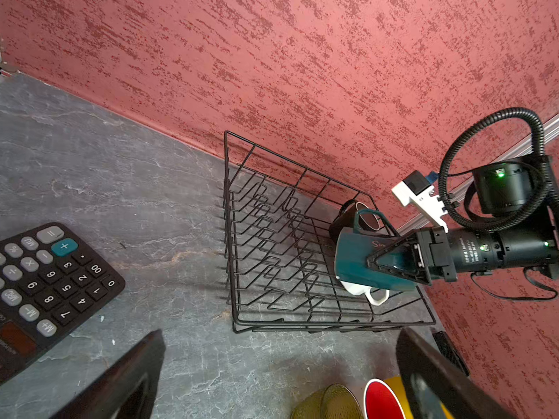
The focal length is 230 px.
(1) Would the black calculator seen at column 20, row 297 be more than 0.5 meters from the camera in this shot?
Solution: No.
(2) Less than 0.48 meters between the lens and the teal mug seen at column 353, row 261?
Solution: Yes.
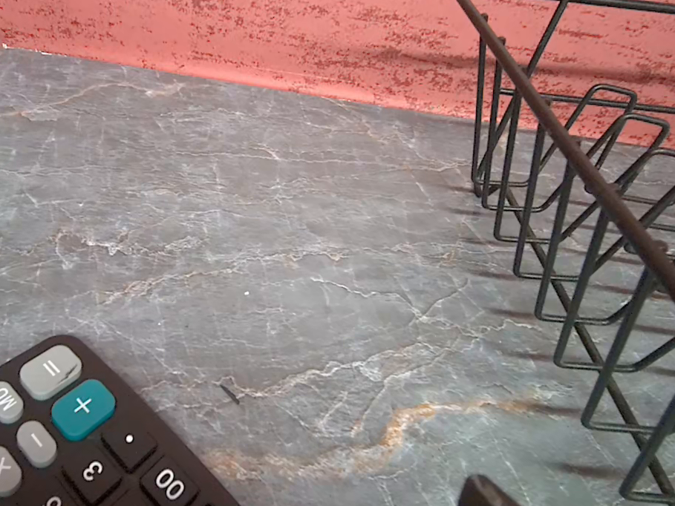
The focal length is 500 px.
(3) Would the surface at column 28, row 47 be more than 0.79 meters from the camera in this shot?
Solution: No.
(4) Less than 0.33 meters between the lens and the surface at column 543, row 7?
Solution: No.
